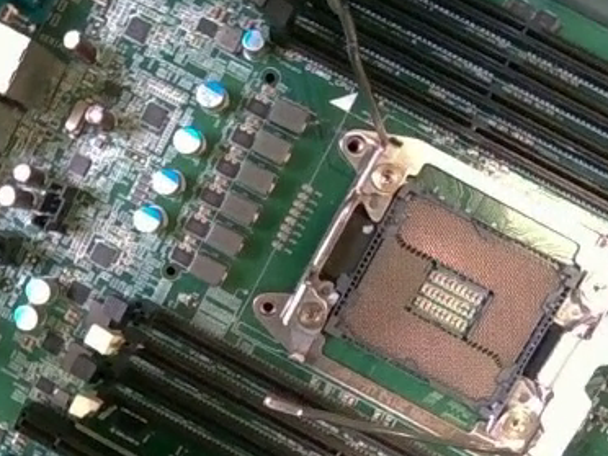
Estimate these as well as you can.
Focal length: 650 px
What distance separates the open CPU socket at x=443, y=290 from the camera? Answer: 20.2 cm
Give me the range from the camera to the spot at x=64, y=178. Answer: 20.0 cm
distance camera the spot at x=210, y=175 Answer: 20.1 cm
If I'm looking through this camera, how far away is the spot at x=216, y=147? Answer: 20.1 cm
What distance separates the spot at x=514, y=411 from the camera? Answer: 19.7 cm
